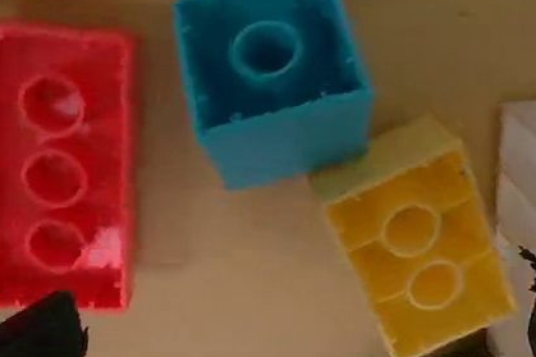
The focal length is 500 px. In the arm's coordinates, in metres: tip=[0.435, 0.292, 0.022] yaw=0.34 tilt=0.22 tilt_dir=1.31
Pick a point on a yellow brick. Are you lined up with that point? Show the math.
Yellow brick: at (427, 260)
Going straight down, the gripper lands at: (287, 222)
Gap right in the image ≈ 0.029 m
Gap up in the image ≈ -0.001 m
Image right, in the arm's axes = (cos(yaw), sin(yaw)) = (cos(0.34), sin(0.34)) = (0.943, 0.333)
Image up, in the arm's axes = (-sin(yaw), cos(yaw)) = (-0.333, 0.943)
Move = gap right · image right + gap up · image up = 0.029 · (0.943, 0.333) + (-0.001) · (-0.333, 0.943) = (0.028, 0.009) m
Target = tip + move = (0.435, 0.292) + (0.028, 0.009) = (0.463, 0.301) m
Length of the move = √(0.028² + 0.009²) = 0.029 m
Lined up (within 0.02 m)? 0.029 ≥ 0.02, so no
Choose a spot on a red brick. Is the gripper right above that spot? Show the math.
Red brick: at (87, 204)
Going straight down, the gripper lands at: (287, 222)
Gap right in the image ≈ -0.048 m
Gap up in the image ≈ 0.013 m
Image right, in the arm's axes = (cos(yaw), sin(yaw)) = (cos(0.34), sin(0.34)) = (0.943, 0.333)
Image up, in the arm's axes = (-sin(yaw), cos(yaw)) = (-0.333, 0.943)
Move = gap right · image right + gap up · image up = -0.048 · (0.943, 0.333) + 0.013 · (-0.333, 0.943) = (-0.050, -0.004) m
Target = tip + move = (0.435, 0.292) + (-0.050, -0.004) = (0.385, 0.288) m
Length of the move = √((-0.050)² + (-0.004)²) = 0.050 m
Lined up (within 0.02 m)? 0.050 ≥ 0.02, so no
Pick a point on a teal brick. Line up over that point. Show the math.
Teal brick: at (269, 119)
Going straight down, the gripper lands at: (287, 222)
Gap right in the image ≈ -0.006 m
Gap up in the image ≈ 0.036 m
Image right, in the arm's axes = (cos(yaw), sin(yaw)) = (cos(0.34), sin(0.34)) = (0.943, 0.333)
Image up, in the arm's axes = (-sin(yaw), cos(yaw)) = (-0.333, 0.943)
Move = gap right · image right + gap up · image up = -0.006 · (0.943, 0.333) + 0.036 · (-0.333, 0.943) = (-0.018, 0.032) m
Target = tip + move = (0.435, 0.292) + (-0.018, 0.032) = (0.417, 0.324) m
Length of the move = √((-0.018)² + 0.032²) = 0.037 m
Already lined up (within 0.02 m)? 0.037 ≥ 0.02, so no
